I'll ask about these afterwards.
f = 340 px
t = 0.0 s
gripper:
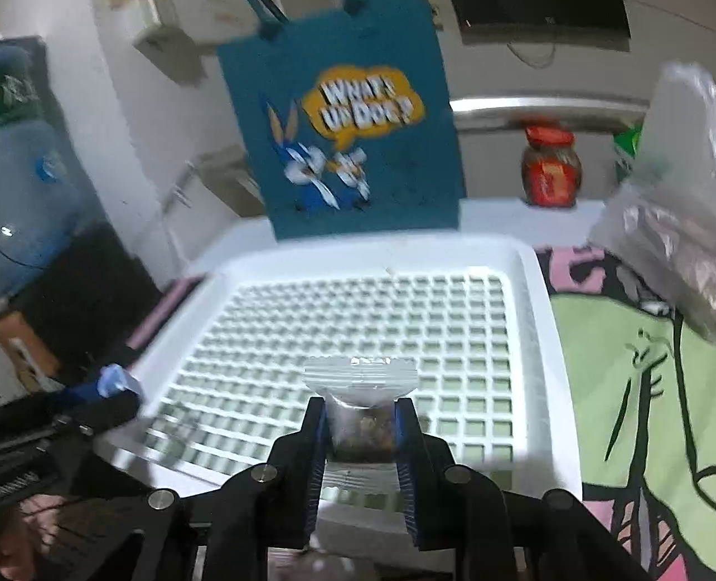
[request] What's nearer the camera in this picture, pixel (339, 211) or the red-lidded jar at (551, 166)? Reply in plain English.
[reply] Should be the red-lidded jar at (551, 166).
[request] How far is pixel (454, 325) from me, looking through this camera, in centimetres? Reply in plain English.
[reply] Close to 24.3 centimeters.
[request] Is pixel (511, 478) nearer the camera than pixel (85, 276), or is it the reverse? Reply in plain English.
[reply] Pretty sure it's pixel (511, 478).
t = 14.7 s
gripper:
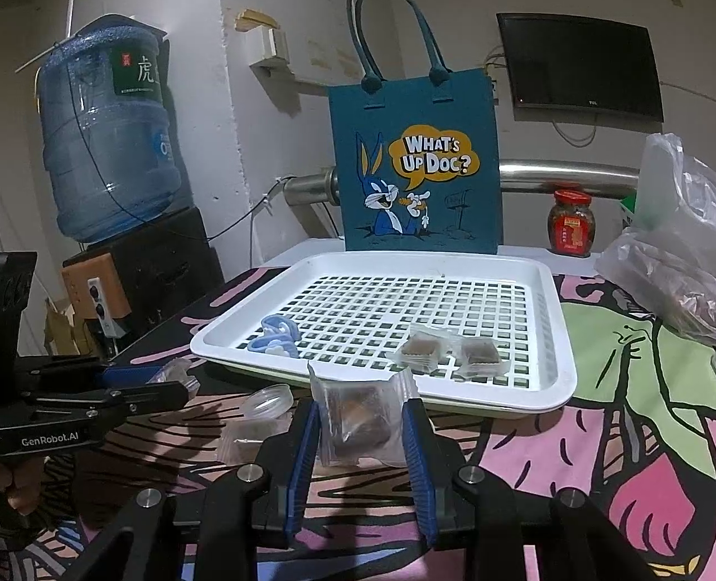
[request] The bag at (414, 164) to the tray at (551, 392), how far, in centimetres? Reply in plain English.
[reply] 42.5 centimeters or so.
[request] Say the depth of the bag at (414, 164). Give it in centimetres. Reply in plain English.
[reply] I'd estimate 51.0 centimeters.
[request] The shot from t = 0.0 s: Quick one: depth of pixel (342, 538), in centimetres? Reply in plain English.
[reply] Depth: 11.6 centimeters.
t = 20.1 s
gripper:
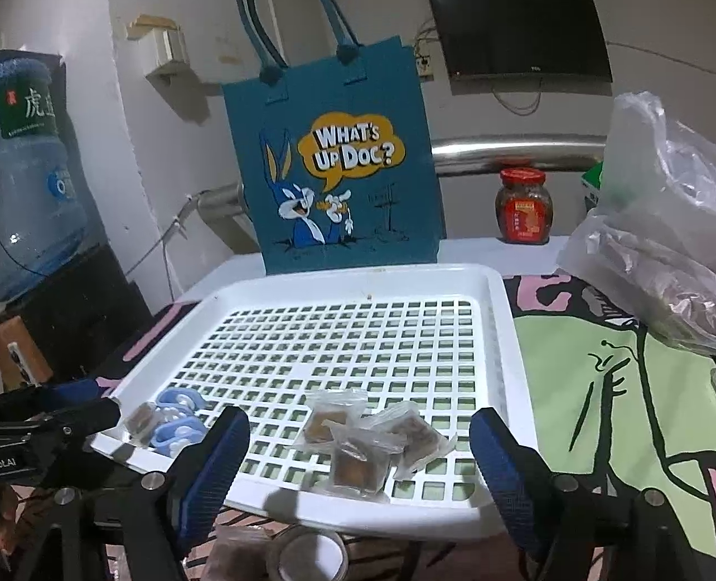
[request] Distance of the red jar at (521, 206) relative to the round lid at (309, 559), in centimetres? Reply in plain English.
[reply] roughly 44.6 centimeters
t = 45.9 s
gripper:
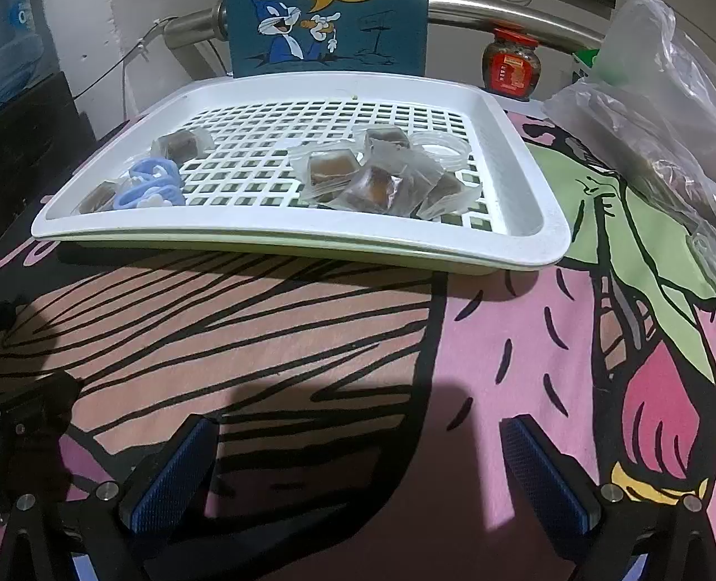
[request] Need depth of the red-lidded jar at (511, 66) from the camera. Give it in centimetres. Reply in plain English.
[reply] Looks like 35.8 centimeters.
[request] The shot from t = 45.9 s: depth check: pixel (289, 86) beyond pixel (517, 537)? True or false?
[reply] True
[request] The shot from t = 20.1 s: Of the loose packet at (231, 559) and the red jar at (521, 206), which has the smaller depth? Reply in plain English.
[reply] The loose packet is in front.
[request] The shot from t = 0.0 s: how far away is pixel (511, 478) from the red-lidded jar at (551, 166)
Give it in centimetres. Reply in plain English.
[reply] Best guess: 36.3 centimeters.
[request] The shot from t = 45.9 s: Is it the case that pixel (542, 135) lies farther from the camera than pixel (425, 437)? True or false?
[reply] True
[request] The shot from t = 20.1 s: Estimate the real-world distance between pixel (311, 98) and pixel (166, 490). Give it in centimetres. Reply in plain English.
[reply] My estimate is 45.4 centimeters.
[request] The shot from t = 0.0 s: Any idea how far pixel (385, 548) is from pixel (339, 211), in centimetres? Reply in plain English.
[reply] About 39.2 centimeters, straight-line.
